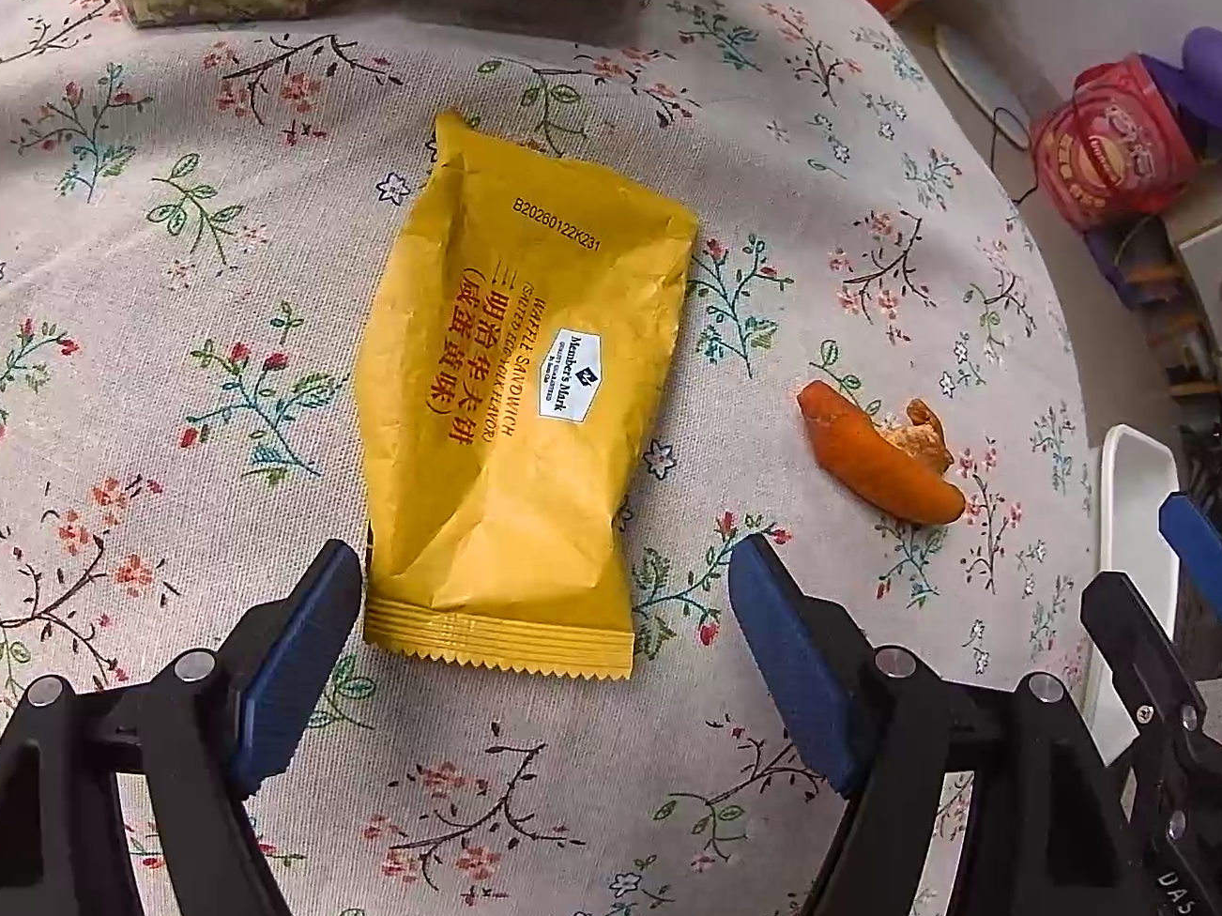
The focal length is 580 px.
Q: I'm curious, is the yellow snack wrapper wider than 0.03 m? Yes or no?
A: Yes
Q: Imagine someone sliding the yellow snack wrapper over to the orange peel. Right or left, in the image?
A: right
